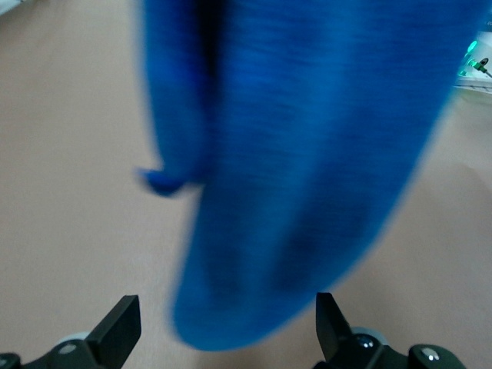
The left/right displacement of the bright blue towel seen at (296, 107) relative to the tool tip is 2.8 cm right.
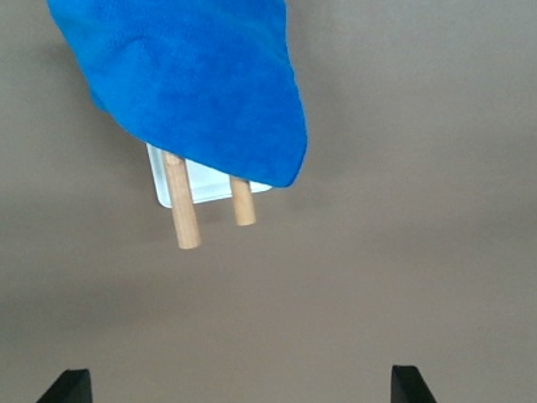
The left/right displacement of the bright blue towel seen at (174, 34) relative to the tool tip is 4.9 cm left.
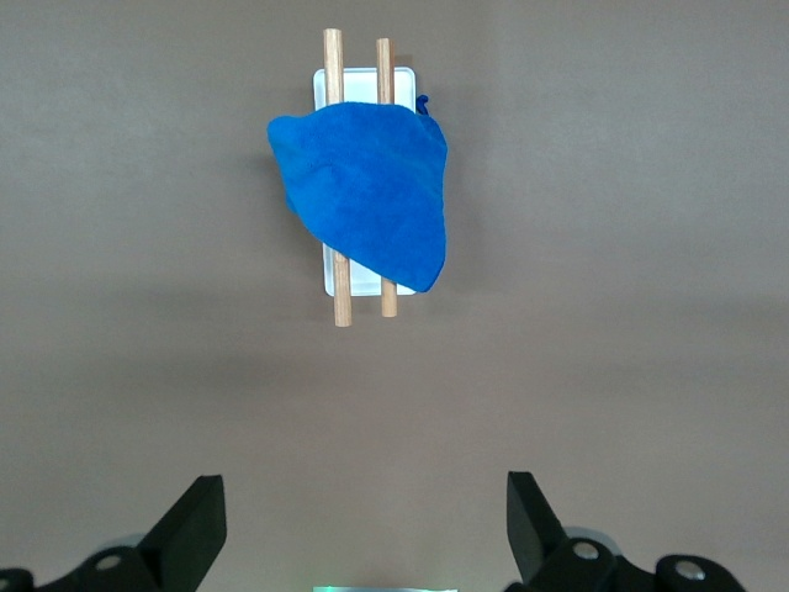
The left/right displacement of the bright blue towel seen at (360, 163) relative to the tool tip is 2.0 cm left.
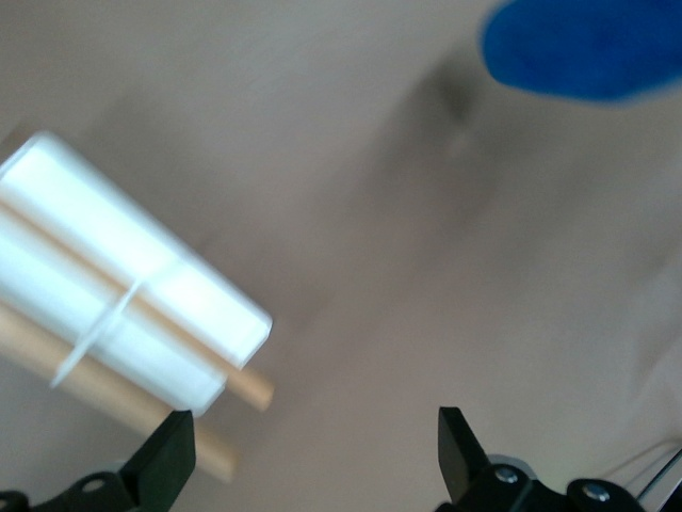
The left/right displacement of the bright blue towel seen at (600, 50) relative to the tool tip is 18.2 cm right.
